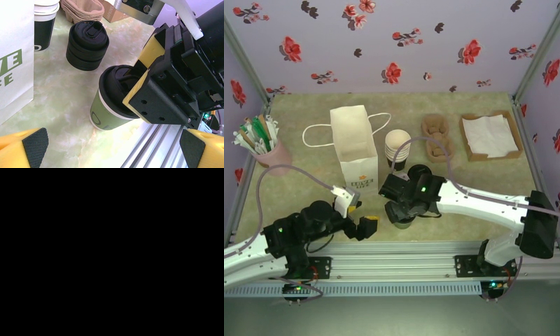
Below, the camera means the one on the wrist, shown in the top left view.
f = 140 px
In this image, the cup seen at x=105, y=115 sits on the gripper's left.
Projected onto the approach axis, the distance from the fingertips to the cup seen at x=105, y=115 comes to 3.5 in.
